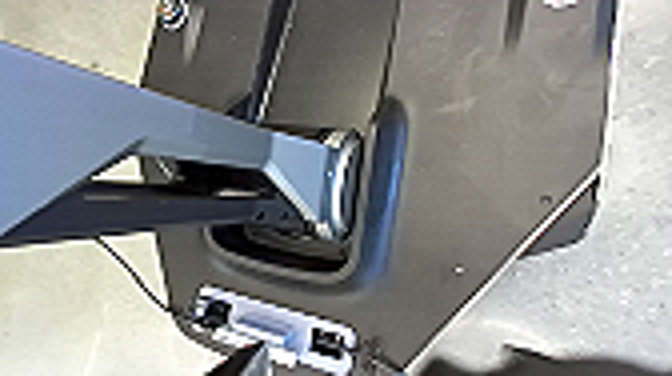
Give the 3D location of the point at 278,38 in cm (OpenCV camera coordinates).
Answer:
(-8.5, -22.4, 54.0)

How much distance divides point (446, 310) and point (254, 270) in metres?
0.239

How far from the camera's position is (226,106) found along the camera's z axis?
20.48 inches

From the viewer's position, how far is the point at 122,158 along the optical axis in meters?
0.177

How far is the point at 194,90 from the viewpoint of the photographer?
0.548 metres

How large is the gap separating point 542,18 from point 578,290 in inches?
17.66

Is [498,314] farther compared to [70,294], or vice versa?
[70,294]

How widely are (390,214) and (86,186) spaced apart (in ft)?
0.935

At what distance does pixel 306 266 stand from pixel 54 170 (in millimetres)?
304

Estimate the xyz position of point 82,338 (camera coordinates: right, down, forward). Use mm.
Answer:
(-711, 423, 1012)

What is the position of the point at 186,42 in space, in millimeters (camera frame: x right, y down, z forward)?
(-235, -230, 569)

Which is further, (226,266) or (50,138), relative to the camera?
(226,266)

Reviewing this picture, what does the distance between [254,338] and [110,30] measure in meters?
1.022

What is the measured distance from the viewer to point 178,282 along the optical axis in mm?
514

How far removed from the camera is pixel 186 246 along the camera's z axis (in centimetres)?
51.4

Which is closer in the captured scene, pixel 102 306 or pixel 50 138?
pixel 50 138

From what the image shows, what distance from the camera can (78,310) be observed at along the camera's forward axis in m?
1.028

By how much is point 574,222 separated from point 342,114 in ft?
0.956

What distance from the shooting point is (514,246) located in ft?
1.164

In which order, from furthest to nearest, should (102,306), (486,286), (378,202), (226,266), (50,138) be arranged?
1. (102,306)
2. (226,266)
3. (378,202)
4. (486,286)
5. (50,138)

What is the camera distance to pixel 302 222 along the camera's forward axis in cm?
35.5

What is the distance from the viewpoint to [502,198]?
36.7cm

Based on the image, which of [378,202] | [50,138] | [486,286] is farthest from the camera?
[378,202]
